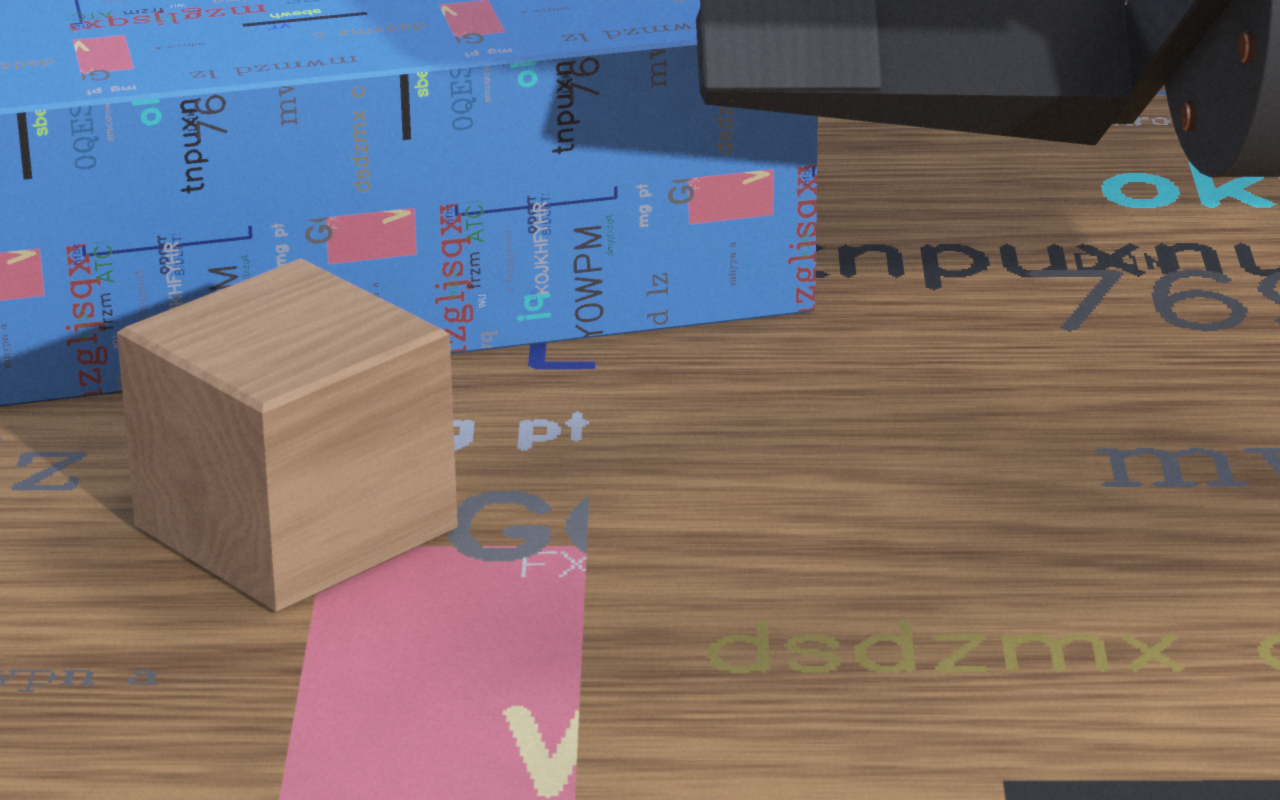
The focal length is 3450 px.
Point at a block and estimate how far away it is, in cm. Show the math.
Location: (289, 431)
Edge pixels: (128, 449), (452, 420)
Span in the image = √((452 − 128)² + (449 − 420)²) = 325 px
Real span ≈ 5.6 cm
Distance from the camera = focal length × real span ÷ span in the image = 3450 × 5.6 ÷ 325 = 59.4 cm
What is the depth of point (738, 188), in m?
0.66
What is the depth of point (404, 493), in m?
0.59
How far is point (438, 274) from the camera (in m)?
0.65
